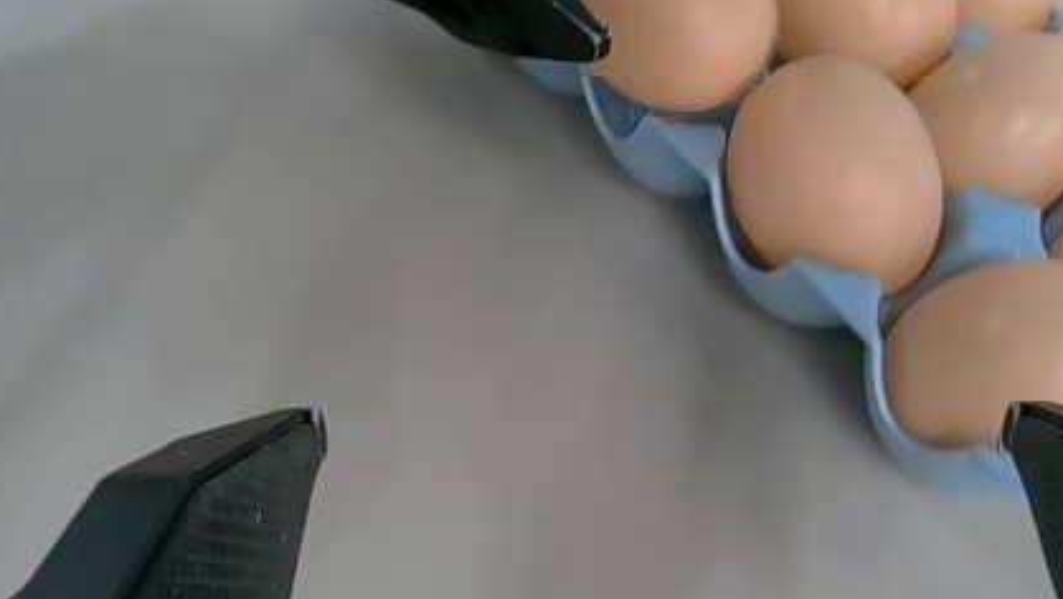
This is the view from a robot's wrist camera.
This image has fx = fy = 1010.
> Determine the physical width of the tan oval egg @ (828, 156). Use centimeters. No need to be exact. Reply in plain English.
Approximately 4 centimetres.
